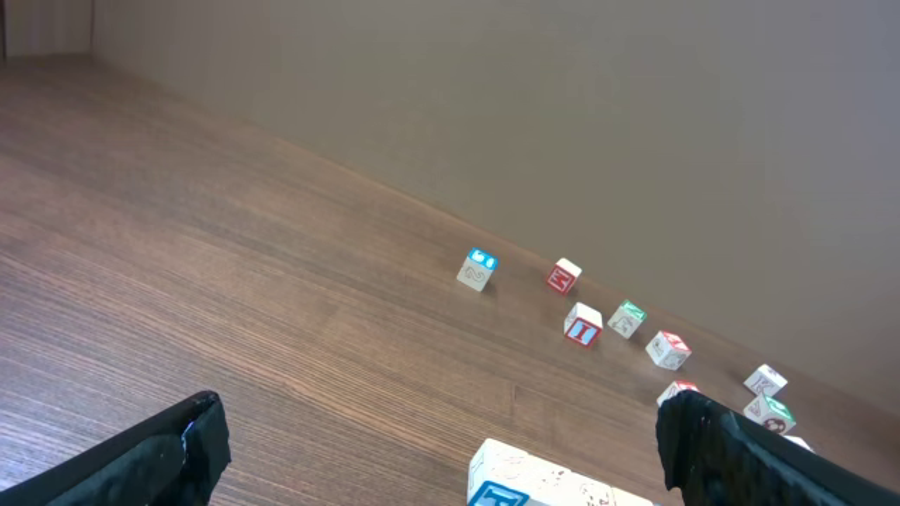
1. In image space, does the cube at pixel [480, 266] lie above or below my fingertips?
In the photo, the cube at pixel [480, 266] is above the fingertips.
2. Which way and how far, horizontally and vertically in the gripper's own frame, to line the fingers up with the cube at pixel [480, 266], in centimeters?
The gripper should go 3.0 cm to the right and 15.1 cm down.
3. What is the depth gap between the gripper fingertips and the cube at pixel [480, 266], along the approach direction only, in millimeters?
About 357 mm along the axis.
